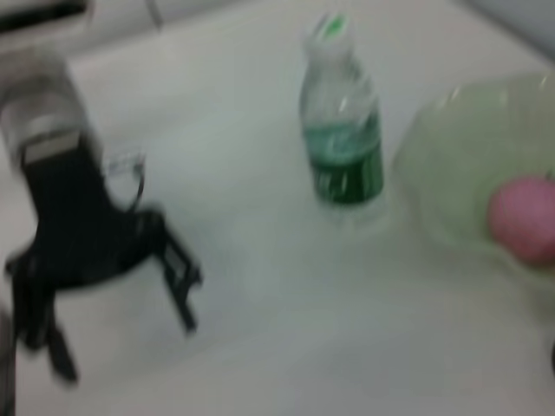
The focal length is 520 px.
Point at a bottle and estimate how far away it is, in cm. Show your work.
Location: (340, 113)
Opposite edges: (300, 121), (378, 114)
Size in pixels = sqrt((378 - 300)**2 + (121 - 114)**2) = 78 px
Real size ~ 5.6 cm
Distance from the camera = focal length * real size / size in pixels = 520 * 5.6 / 78 = 37.3 cm
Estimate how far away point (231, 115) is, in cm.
58.6
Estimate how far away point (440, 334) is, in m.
0.369
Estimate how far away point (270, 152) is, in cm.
53.1
